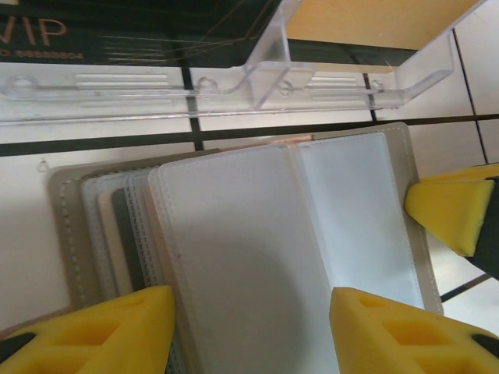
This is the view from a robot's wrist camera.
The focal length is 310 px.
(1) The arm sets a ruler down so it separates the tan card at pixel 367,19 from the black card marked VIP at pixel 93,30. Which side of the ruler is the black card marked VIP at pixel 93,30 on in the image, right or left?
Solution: left
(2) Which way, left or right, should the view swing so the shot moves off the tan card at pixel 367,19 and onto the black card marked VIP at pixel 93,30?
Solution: left
